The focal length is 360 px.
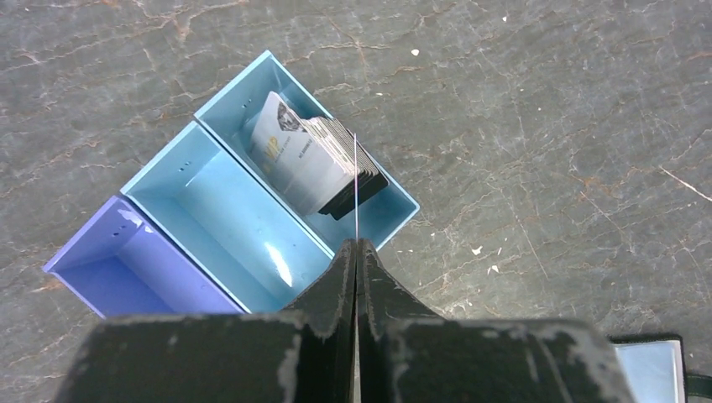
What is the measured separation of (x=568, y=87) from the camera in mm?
363

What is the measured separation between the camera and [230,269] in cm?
30.3

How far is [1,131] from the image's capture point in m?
0.330

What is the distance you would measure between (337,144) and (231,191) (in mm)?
124

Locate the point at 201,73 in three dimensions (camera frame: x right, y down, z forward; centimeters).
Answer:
(-15.2, -12.3, 34.2)

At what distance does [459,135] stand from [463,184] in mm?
48

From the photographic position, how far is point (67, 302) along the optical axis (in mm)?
330

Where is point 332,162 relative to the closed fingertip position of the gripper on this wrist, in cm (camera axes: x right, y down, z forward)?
(-2.0, -4.9, 12.3)

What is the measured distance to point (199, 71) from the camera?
342 millimetres

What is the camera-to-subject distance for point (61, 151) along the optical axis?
1.092 ft

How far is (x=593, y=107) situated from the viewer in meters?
0.364

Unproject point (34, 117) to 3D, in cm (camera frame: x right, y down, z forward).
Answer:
(-30.3, -7.9, 33.2)

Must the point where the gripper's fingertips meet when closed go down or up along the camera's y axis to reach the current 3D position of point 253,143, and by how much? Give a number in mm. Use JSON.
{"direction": "up", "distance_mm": 70}

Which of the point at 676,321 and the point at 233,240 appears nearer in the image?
the point at 233,240

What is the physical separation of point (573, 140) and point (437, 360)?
397 mm

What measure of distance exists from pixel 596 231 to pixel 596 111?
121 mm

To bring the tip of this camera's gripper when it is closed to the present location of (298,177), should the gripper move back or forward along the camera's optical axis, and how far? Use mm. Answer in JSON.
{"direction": "forward", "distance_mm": 156}

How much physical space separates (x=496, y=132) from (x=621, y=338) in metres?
0.242

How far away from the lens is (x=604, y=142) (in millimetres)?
364

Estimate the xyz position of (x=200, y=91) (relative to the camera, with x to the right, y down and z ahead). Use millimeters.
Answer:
(-153, -105, 342)

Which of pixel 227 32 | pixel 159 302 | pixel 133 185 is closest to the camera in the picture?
pixel 133 185

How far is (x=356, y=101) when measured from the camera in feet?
1.148

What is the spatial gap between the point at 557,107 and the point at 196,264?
361mm

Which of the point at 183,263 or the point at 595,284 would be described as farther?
the point at 595,284

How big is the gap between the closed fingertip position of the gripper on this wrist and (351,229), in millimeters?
194

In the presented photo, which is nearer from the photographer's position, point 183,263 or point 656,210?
point 183,263

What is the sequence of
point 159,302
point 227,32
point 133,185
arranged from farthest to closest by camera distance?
point 227,32 > point 159,302 > point 133,185
